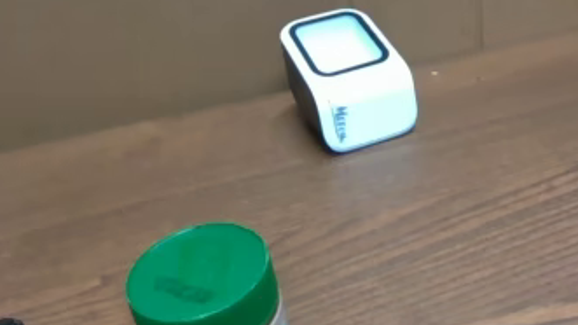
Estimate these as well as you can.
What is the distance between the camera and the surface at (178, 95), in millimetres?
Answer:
Looks like 634 mm.
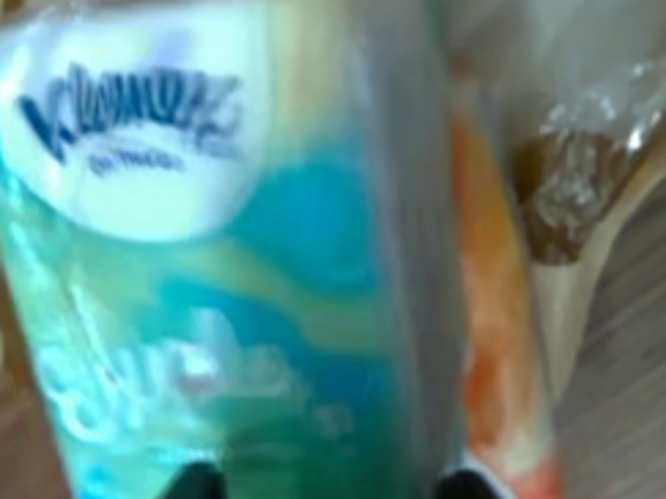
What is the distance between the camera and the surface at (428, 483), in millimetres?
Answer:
Looks like 94 mm.
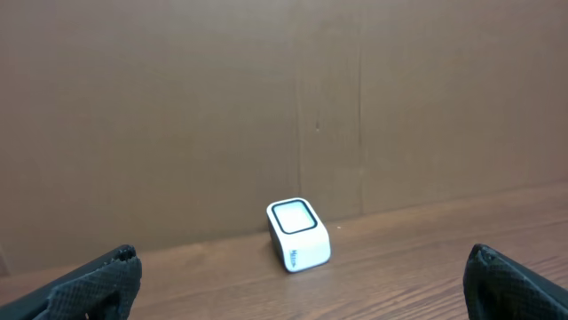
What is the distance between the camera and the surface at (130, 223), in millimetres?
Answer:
Looks like 620 mm.
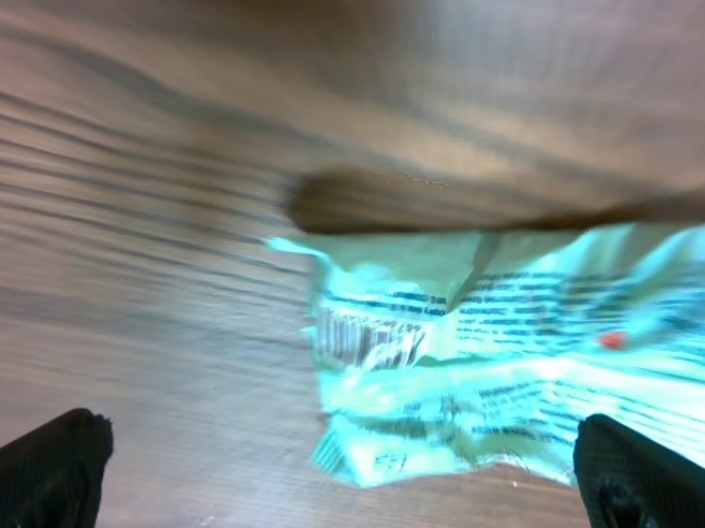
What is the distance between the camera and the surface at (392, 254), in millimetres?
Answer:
Looks like 114 mm.
